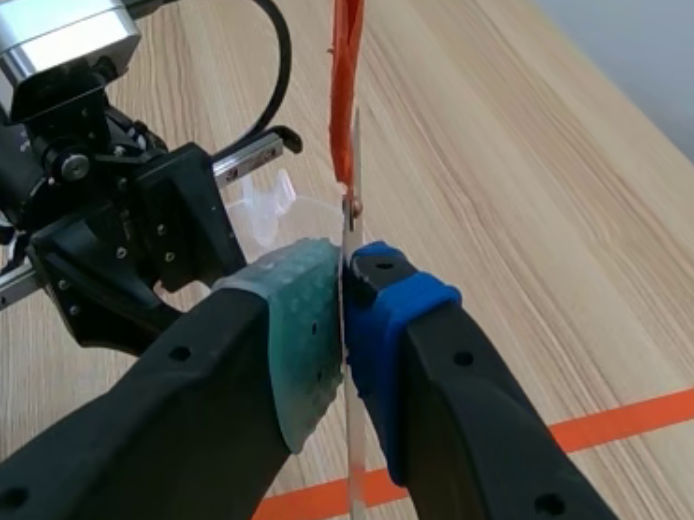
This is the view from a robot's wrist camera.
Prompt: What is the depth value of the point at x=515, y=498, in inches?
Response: It's about 2.6 inches away.

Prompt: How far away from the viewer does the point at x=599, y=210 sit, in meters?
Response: I'd say 0.571 meters.

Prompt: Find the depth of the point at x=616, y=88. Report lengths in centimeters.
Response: It's about 70.7 centimeters away.

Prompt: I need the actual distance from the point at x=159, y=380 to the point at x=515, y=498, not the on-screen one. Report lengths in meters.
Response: 0.042 meters or so.

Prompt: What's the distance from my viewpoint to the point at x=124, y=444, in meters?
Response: Looks like 0.074 meters.

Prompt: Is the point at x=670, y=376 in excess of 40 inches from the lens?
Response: No.

